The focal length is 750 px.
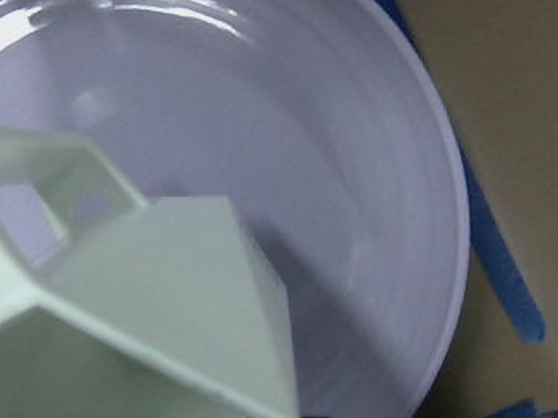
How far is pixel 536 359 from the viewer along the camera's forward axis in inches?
10.21

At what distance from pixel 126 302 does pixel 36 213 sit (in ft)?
0.310

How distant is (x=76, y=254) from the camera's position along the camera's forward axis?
15.4 centimetres

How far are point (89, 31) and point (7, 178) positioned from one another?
0.185 feet

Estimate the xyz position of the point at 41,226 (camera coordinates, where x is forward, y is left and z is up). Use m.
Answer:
(0.225, 0.073, -0.005)

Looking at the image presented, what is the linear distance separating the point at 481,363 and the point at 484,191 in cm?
6.0

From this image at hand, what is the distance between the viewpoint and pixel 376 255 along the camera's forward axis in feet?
0.773

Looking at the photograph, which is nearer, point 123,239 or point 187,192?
point 123,239

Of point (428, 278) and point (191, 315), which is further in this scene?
point (428, 278)

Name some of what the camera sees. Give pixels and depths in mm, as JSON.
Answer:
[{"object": "pale lavender plate", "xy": [242, 70], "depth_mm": 223}, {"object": "white faceted cup", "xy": [79, 380], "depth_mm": 206}]

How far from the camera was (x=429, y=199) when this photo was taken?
0.224 metres

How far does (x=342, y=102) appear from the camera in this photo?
8.79 inches

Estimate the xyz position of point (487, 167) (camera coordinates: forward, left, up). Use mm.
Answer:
(241, -66, 13)

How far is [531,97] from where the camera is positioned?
23.7 cm

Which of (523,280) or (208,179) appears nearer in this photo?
(208,179)

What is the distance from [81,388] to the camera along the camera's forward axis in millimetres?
204

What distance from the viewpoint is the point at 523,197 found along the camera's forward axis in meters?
0.245

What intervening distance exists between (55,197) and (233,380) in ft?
0.286
